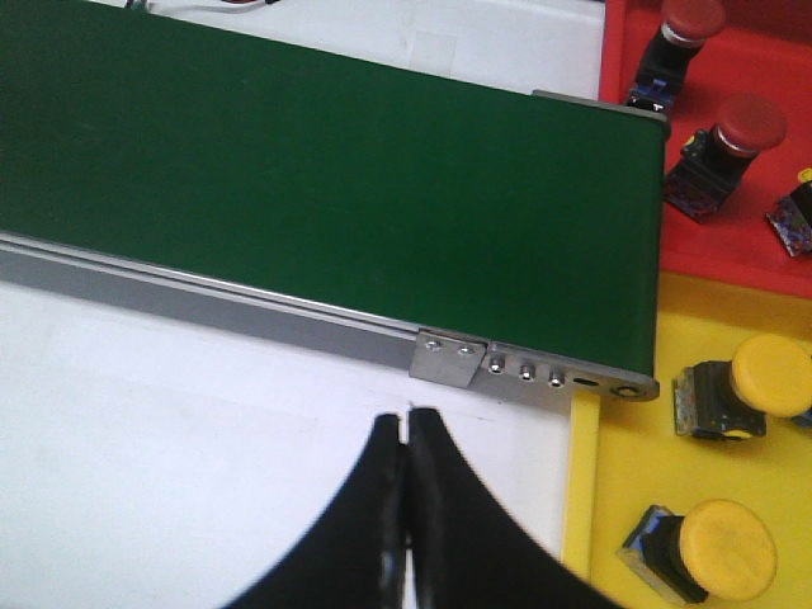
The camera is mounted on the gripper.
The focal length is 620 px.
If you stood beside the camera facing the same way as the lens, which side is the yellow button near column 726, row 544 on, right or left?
Right
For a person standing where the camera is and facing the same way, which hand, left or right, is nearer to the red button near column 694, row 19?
Right
